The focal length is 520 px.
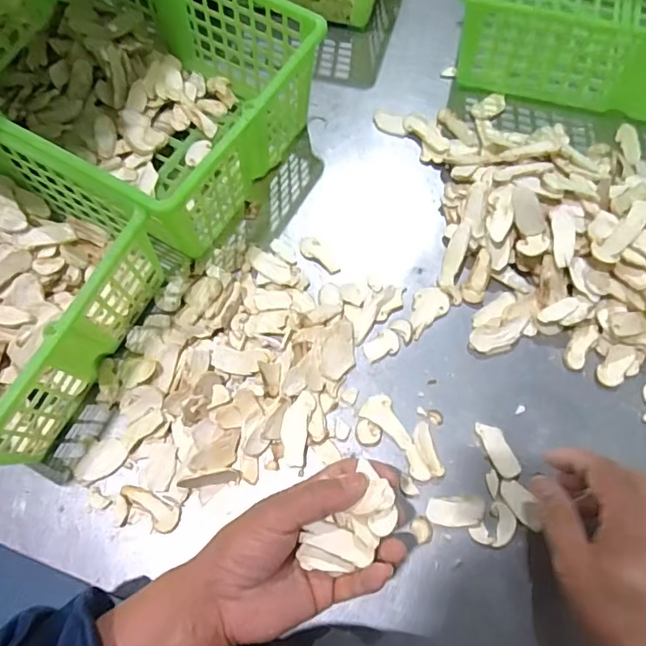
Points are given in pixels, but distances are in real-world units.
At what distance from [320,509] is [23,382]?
20.2 cm

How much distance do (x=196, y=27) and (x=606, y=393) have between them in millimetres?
490

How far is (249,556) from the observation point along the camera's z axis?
311 millimetres

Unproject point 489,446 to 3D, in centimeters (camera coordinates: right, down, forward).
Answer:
(13.0, 9.7, 39.8)

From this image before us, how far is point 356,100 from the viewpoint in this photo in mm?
523

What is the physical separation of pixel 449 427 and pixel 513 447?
5.1 cm

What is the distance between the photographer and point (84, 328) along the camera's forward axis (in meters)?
0.36

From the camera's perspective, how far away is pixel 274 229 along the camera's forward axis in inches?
18.64

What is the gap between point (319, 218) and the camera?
0.48 meters

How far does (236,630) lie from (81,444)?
192 mm

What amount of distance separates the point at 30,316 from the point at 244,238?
0.600ft

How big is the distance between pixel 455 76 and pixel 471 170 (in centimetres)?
12.3

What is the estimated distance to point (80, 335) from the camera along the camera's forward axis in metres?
0.36

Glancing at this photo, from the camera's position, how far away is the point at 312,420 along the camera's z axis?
404mm

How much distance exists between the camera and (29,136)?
14.55 inches

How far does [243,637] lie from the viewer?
1.016 feet

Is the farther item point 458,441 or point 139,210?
point 458,441

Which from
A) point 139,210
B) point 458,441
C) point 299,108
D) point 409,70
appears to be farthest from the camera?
point 409,70

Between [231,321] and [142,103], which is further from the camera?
[142,103]

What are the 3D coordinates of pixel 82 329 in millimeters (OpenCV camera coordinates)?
(-165, 5, 357)

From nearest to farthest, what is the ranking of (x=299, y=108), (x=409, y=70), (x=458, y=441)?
1. (x=458, y=441)
2. (x=299, y=108)
3. (x=409, y=70)

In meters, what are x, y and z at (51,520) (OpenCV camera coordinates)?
(-0.208, 0.152, 0.396)

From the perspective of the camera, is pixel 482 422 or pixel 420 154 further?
pixel 420 154
